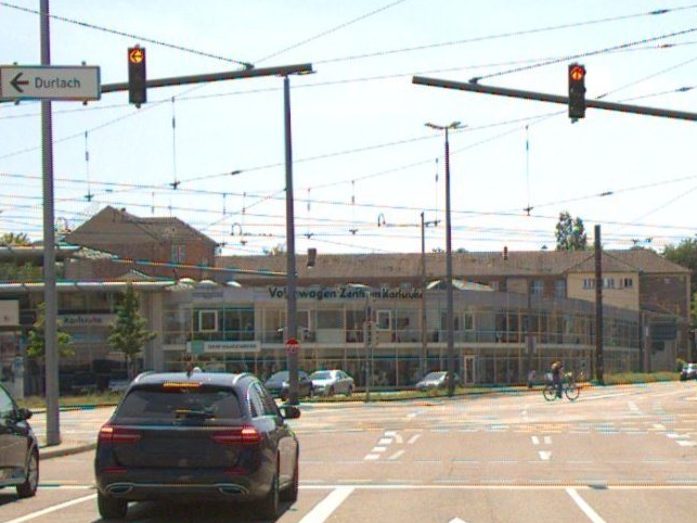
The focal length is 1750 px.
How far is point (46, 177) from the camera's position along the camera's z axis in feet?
114

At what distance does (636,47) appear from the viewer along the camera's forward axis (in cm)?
2856

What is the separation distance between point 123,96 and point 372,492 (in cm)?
800

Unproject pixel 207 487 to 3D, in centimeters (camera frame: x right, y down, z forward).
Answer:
(-138, 213, 1742)

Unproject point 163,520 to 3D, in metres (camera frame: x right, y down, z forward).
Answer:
(-1.95, 2.60, 18.68)

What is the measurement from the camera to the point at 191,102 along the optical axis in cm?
3292

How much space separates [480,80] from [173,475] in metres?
12.2

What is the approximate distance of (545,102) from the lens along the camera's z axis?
28.1 meters

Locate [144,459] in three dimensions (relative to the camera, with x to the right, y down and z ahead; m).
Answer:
(-2.03, 1.89, 17.72)

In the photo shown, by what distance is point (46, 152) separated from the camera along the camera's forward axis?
34858 millimetres

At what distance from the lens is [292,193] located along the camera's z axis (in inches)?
3005

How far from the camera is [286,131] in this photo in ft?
251

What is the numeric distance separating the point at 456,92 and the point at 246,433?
453 inches

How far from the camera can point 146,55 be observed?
27.5 metres

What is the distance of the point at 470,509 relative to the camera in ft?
65.7
